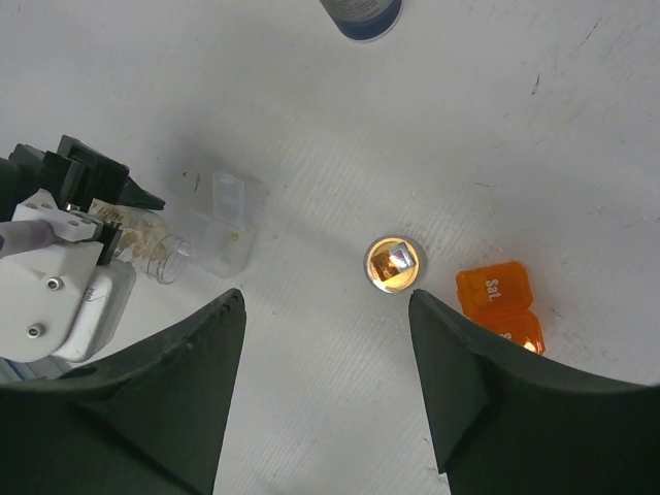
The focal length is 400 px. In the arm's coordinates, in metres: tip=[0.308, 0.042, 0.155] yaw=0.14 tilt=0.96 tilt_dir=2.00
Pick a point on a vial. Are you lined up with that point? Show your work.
Vial: pixel (363, 20)
Spot straight below the gripper: (399, 281)
Offset right in the picture ≈ -0.019 m
Offset up in the picture ≈ 0.170 m
Picture right, in the arm's axes = (cos(yaw), sin(yaw)) = (cos(0.14), sin(0.14)) = (0.990, 0.140)
Picture up, in the arm's axes = (-sin(yaw), cos(yaw)) = (-0.140, 0.990)
Move = offset right · picture right + offset up · picture up = -0.019 · (0.990, 0.140) + 0.170 · (-0.140, 0.990) = (-0.043, 0.166) m
Goal = tip + move = (0.308, 0.042) + (-0.043, 0.166) = (0.265, 0.208) m
Distance to move = √((-0.043)² + 0.166²) = 0.171 m
Lined up (within 0.02 m)? 0.171 ≥ 0.02, so no
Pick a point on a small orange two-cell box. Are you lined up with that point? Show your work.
Small orange two-cell box: pixel (496, 296)
Spot straight below the gripper: (399, 281)
Offset right in the picture ≈ 0.060 m
Offset up in the picture ≈ -0.006 m
Picture right, in the arm's axes = (cos(yaw), sin(yaw)) = (cos(0.14), sin(0.14)) = (0.990, 0.140)
Picture up, in the arm's axes = (-sin(yaw), cos(yaw)) = (-0.140, 0.990)
Move = offset right · picture right + offset up · picture up = 0.060 · (0.990, 0.140) + (-0.006) · (-0.140, 0.990) = (0.060, 0.002) m
Goal = tip + move = (0.308, 0.042) + (0.060, 0.002) = (0.368, 0.044) m
Distance to move = √(0.060² + 0.002²) = 0.060 m
Lined up (within 0.02 m)? 0.060 ≥ 0.02, so no
